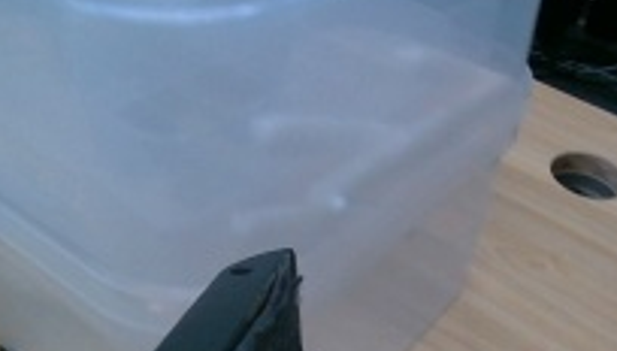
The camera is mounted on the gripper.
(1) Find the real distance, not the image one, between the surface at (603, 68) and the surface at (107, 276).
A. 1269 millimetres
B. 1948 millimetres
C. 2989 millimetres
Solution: B
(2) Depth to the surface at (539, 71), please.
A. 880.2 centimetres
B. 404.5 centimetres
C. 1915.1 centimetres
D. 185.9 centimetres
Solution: D
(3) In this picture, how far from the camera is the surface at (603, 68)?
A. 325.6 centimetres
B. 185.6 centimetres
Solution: B
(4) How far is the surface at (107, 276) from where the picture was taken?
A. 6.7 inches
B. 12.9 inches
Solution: A
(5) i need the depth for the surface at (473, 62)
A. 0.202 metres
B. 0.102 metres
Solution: A
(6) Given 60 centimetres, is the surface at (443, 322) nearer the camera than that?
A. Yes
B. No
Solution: A
